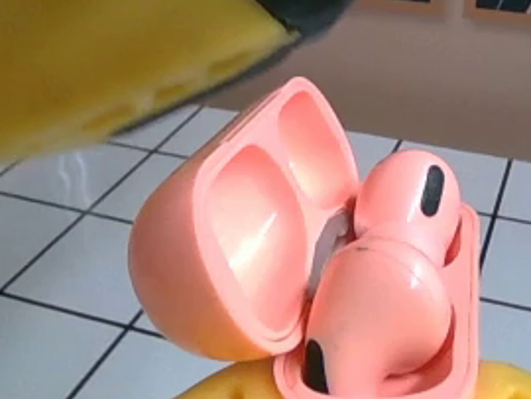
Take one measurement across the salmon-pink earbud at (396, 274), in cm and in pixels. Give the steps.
Physical span ≈ 1.2 cm
Opposite edges: (324, 268), (442, 279)
Apparent span = √((442 - 324)² + (279 - 268)²) = 119 px
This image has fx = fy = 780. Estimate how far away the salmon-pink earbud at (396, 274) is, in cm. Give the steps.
Depth = focal length · physical span / apparent span = 780 · 1.2 / 119 = 7.9 cm
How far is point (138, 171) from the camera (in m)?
0.65
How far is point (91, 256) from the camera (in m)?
0.55
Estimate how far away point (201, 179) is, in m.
0.08
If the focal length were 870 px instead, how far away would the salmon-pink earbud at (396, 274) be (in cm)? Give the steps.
Depth = focal length · physical span / apparent span = 870 · 1.2 / 119 = 8.8 cm
